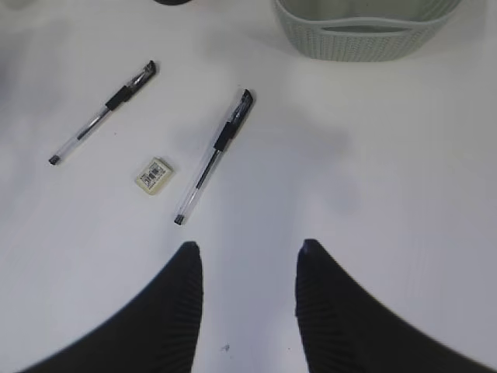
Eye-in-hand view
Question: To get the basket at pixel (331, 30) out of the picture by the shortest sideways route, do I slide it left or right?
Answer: right

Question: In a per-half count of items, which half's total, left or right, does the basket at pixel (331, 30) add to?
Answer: right

